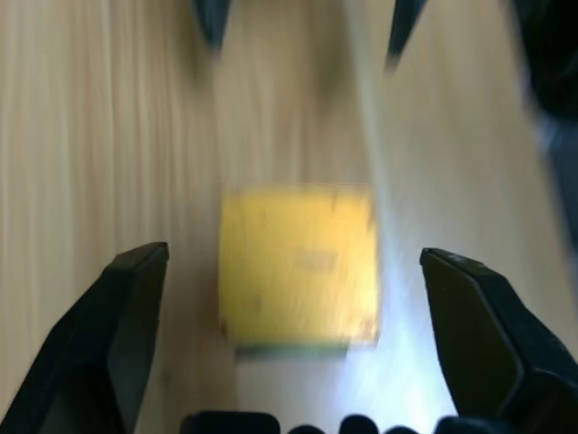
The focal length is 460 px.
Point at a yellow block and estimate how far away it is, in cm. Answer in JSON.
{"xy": [297, 247], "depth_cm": 15.1}
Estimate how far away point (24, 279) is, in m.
0.235
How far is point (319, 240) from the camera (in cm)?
15.1
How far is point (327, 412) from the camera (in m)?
0.218
